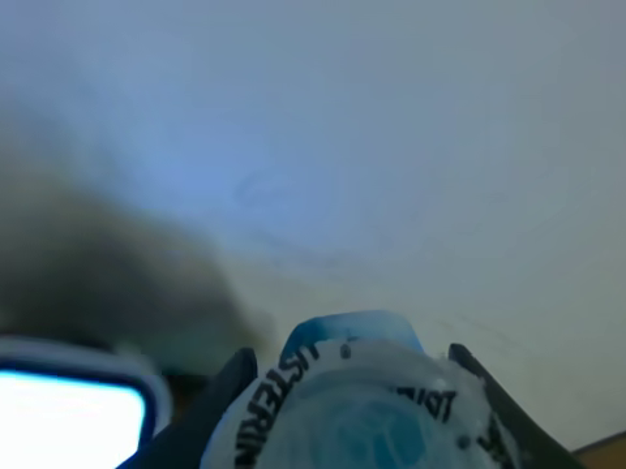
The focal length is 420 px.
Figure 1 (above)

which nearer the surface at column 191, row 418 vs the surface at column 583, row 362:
The surface at column 191, row 418.
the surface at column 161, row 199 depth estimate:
177 millimetres.
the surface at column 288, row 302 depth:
232 millimetres.
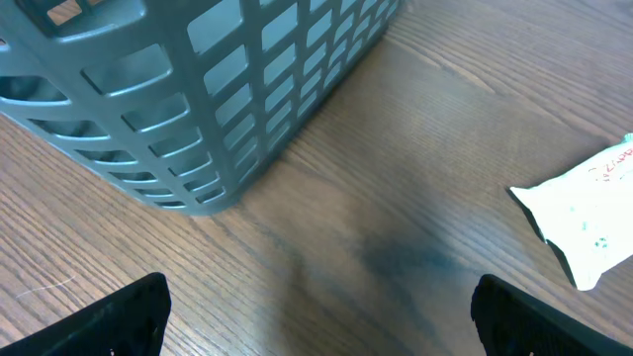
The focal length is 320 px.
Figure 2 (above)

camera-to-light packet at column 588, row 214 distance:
237 millimetres.
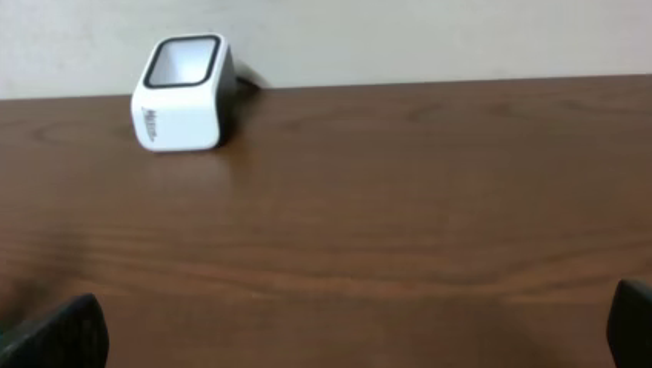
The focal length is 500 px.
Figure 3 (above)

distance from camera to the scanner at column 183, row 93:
480 millimetres.
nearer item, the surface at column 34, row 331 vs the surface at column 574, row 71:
The surface at column 34, row 331.
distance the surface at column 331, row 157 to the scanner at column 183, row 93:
156 millimetres.
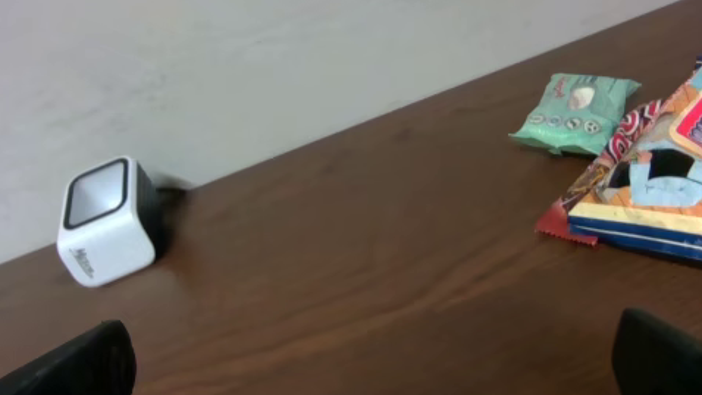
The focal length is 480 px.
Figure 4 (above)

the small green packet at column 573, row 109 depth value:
408 millimetres.
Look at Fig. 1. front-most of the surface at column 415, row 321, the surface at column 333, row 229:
The surface at column 333, row 229.
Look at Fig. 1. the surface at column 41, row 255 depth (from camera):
182 millimetres.
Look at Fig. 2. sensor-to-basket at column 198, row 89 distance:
125 millimetres.
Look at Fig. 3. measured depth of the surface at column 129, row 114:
600 millimetres.
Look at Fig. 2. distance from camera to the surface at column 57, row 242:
240 millimetres.
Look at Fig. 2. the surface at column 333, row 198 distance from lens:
264 millimetres.
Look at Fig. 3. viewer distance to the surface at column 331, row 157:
464 millimetres.
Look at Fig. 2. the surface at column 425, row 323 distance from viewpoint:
222 millimetres.
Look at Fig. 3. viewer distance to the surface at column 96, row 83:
658 millimetres.
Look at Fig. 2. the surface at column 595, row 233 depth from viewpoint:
230 millimetres.
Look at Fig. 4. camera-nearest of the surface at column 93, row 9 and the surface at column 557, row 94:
The surface at column 557, row 94.
